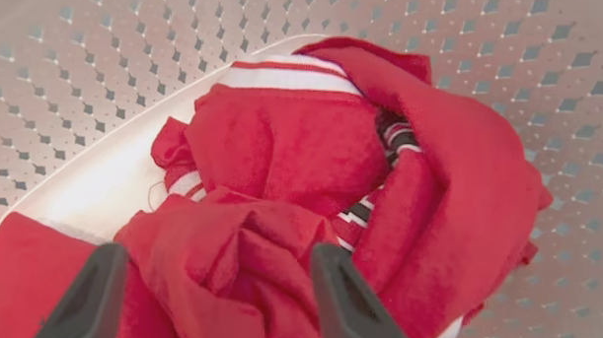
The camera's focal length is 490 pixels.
<question>need distance the surface at <336, 193> to the surface at <7, 15>
Report lengths in mm. Reply in plain English.</question>
<answer>approx 131 mm</answer>
<question>Of the surface at <265, 70> and the surface at <7, 15>, which sits deeper in the scene? Reply in plain English.</question>
<answer>The surface at <265, 70> lies farther out.</answer>
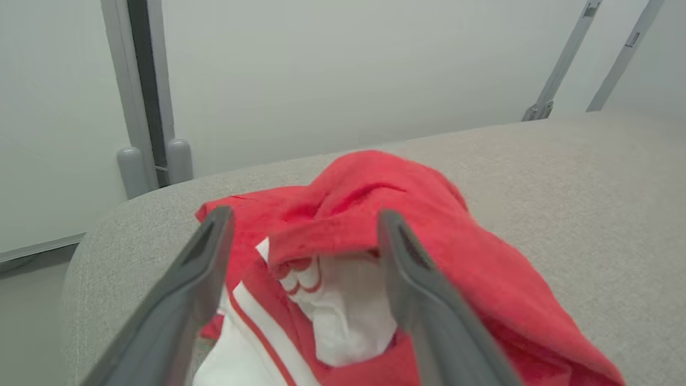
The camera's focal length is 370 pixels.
<question>need distance the surface at <401, 196> to the surface at <119, 232>
Report lengths in mm. Reply in plain English.</question>
<answer>approx 278 mm</answer>
<question>Of the surface at <401, 196> and the surface at <49, 76>, which sits deeper in the scene? Reply in plain English.</question>
<answer>The surface at <49, 76> lies farther out.</answer>
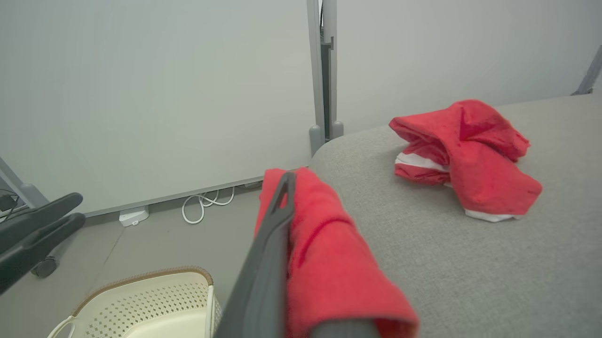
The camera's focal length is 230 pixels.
<question>need distance the surface at <518, 296> to the surface at <261, 21>
Report lengths in mm. Reply in plain English.</question>
<answer>approx 684 mm</answer>
<question>Of the surface at <504, 313> and the surface at <103, 51>, which sits deeper in the scene? Reply in plain English.</question>
<answer>The surface at <103, 51> lies farther out.</answer>
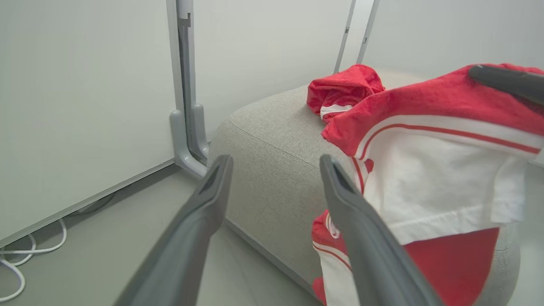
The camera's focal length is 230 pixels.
<question>need distance the surface at <361, 92> to the surface at <192, 32>
Report lengths in mm. Reply in plain English.</question>
<answer>approx 502 mm</answer>
<question>Of the surface at <482, 277> and the surface at <361, 92>, which sits deeper in the scene? Reply in plain English.</question>
<answer>The surface at <361, 92> lies farther out.</answer>
